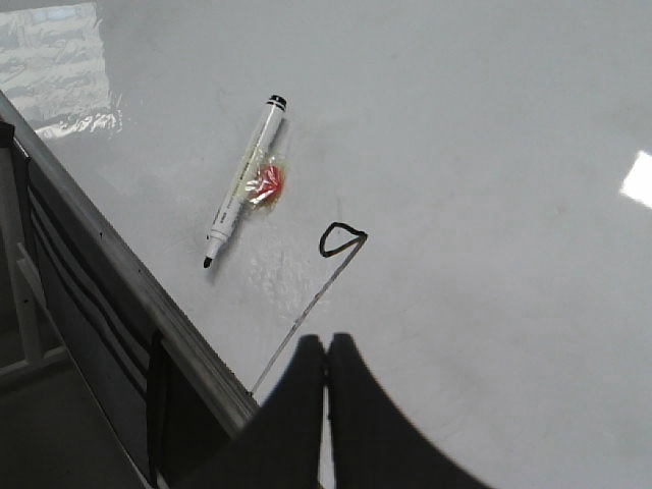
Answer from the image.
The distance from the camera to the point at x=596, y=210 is 273 millimeters.
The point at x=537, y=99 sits 306 millimeters from the camera.
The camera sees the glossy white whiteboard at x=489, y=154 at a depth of 307 millimeters.
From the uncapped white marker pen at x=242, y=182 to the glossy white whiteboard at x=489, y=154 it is 177 millimeters.
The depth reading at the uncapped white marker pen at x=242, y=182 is 374 millimeters.
